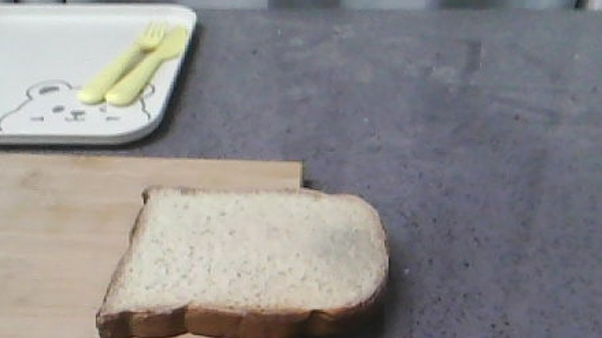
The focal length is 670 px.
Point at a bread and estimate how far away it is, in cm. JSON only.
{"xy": [231, 264], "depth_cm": 33.9}
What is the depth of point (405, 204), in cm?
43.5
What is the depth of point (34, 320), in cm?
33.4
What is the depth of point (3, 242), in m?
0.380
